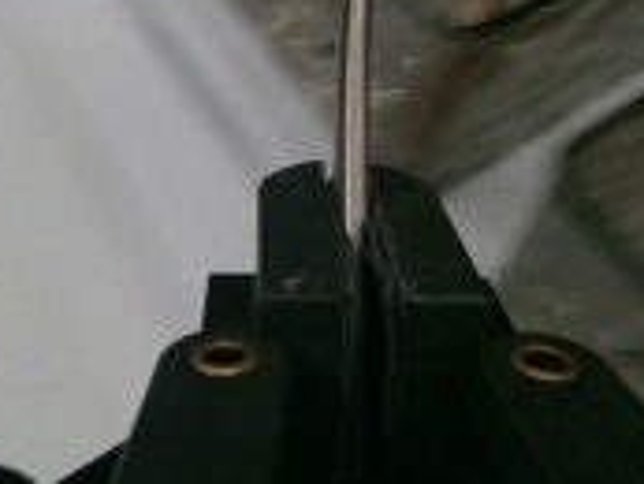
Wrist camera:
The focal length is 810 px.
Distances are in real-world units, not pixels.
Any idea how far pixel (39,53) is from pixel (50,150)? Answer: 3.8 cm
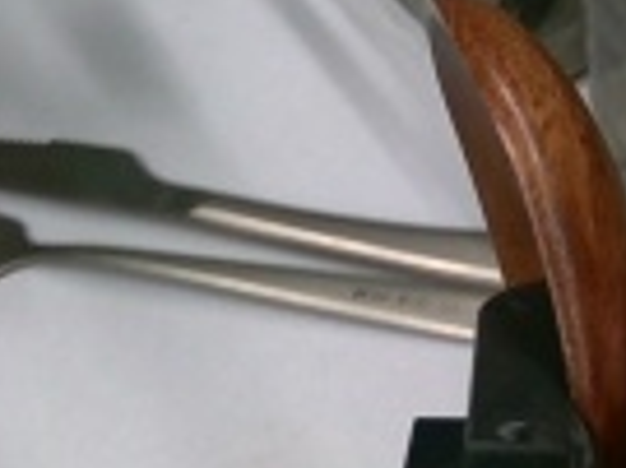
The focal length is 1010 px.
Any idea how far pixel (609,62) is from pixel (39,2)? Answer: 21.4 cm
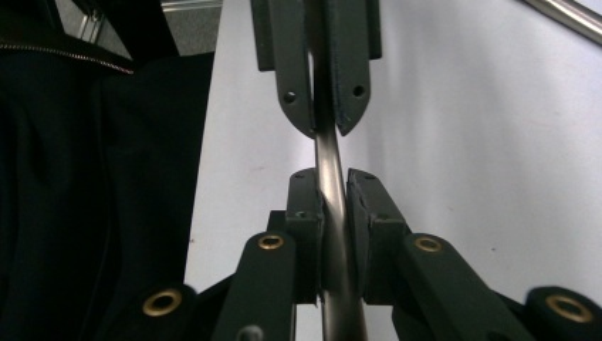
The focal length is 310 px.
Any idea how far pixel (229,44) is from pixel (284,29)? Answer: 12.3 cm
